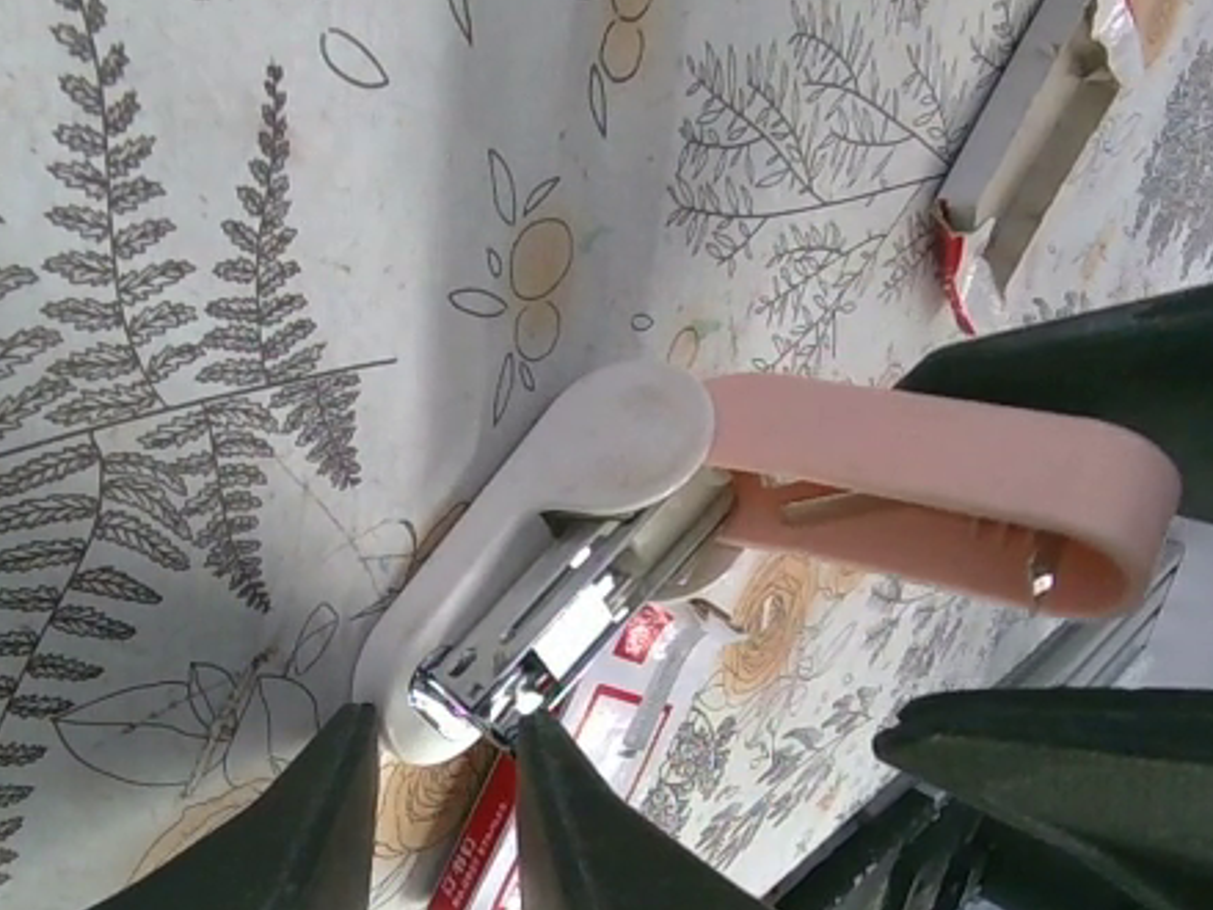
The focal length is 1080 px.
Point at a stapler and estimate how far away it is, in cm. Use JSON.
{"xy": [654, 470], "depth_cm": 13.9}
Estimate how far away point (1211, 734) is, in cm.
10.3
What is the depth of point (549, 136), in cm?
13.8
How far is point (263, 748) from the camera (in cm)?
14.2
